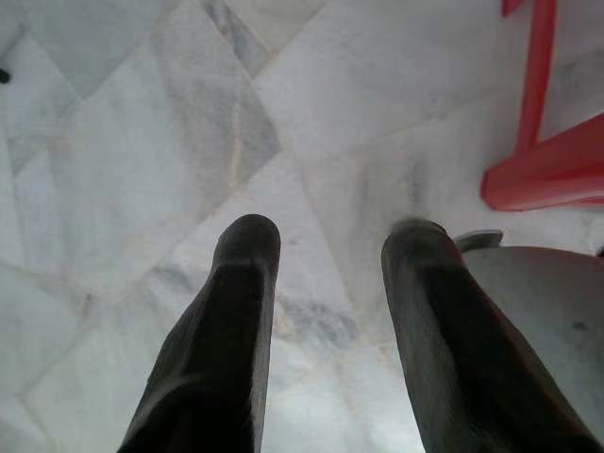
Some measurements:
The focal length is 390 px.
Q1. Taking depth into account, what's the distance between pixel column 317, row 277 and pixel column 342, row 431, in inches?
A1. Around 10.7 in

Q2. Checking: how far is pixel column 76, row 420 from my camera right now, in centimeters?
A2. Around 80.1 cm

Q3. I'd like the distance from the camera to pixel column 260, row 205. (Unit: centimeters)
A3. Around 66.1 cm

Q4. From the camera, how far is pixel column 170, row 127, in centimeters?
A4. Around 68.7 cm

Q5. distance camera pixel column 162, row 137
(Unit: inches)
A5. Around 27.2 in

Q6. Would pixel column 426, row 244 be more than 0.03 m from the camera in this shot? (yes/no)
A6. Yes

